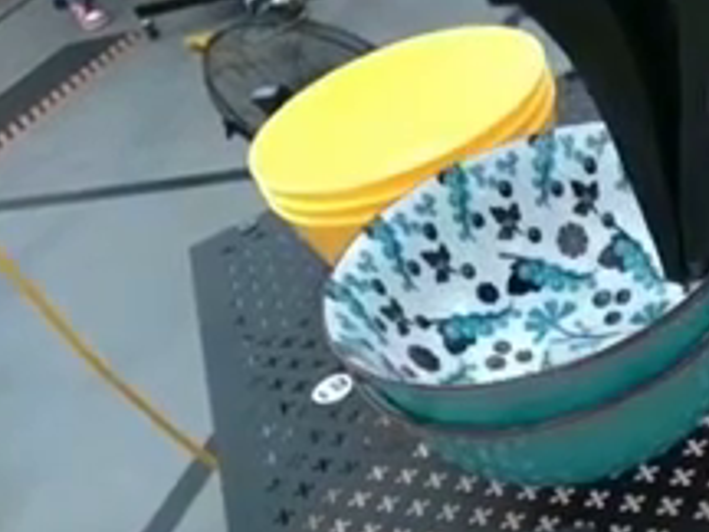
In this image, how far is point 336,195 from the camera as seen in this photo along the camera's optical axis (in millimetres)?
384

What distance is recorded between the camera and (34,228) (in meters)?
3.655

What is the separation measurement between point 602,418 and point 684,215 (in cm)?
5.1

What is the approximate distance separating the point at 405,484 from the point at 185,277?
103.78 inches

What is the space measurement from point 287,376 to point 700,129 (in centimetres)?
21.9

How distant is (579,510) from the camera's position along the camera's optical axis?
0.951ft

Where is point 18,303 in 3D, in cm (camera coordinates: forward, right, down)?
(323.8, -90.0, 11.5)

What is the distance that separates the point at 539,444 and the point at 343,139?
19.3cm

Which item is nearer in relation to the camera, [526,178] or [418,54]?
[526,178]

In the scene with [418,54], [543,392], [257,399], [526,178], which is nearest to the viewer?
[543,392]

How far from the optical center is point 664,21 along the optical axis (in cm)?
23.2

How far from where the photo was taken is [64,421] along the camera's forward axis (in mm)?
2589

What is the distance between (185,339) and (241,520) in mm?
2340

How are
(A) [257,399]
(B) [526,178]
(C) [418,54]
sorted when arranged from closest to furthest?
(B) [526,178] → (A) [257,399] → (C) [418,54]

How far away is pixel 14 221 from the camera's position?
378.6cm

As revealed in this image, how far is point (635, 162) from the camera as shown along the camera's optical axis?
0.238 metres

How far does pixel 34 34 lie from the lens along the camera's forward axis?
18.802 feet

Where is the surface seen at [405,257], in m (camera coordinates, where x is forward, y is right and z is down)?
(0.322, 0.016, -0.002)

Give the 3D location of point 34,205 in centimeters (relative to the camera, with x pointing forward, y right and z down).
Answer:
(382.5, -100.4, -18.6)

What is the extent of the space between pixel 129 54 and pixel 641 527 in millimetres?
4775

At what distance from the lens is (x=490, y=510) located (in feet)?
1.007
